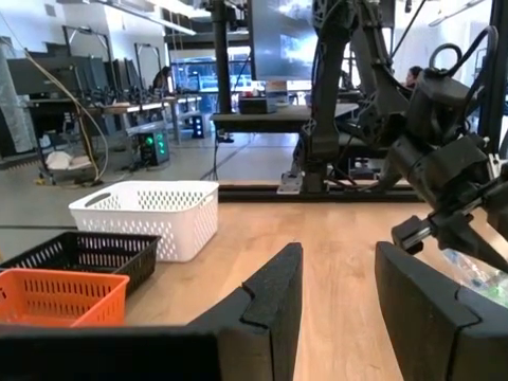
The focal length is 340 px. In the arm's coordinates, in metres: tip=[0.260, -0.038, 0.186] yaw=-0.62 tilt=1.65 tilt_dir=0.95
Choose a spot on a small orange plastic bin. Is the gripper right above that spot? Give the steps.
Small orange plastic bin: pixel (28, 296)
Spot straight below the gripper: below the picture
Offset right in the picture: about -0.328 m
Offset up in the picture: about 0.241 m
Picture right, in the arm's axes = (cos(yaw), sin(yaw)) = (cos(-0.62), sin(-0.62)) = (0.814, -0.581)
Picture up, in the arm's axes = (-sin(yaw), cos(yaw)) = (0.581, 0.814)
Move = offset right * picture right + offset up * picture up = -0.328 * (0.814, -0.581) + 0.241 * (0.581, 0.814) = (-0.127, 0.387) m
Target = tip + move = (0.260, -0.038) + (-0.127, 0.387) = (0.133, 0.349) m
Distance to move = sqrt((-0.127)^2 + 0.387^2) = 0.407 m
Lined up (within 0.02 m)? 0.407 >= 0.02, so no
